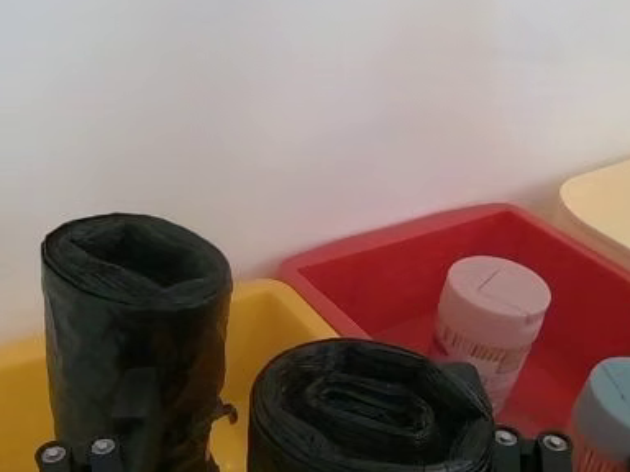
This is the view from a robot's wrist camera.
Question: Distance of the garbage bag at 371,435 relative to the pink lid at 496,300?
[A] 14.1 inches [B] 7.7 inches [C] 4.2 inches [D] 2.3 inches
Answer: B

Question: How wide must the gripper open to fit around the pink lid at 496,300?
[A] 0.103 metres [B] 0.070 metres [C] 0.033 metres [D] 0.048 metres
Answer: D

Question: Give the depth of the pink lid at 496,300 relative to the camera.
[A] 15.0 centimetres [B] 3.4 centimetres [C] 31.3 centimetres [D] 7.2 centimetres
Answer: C

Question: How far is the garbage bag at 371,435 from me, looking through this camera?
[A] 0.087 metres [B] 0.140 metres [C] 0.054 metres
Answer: B

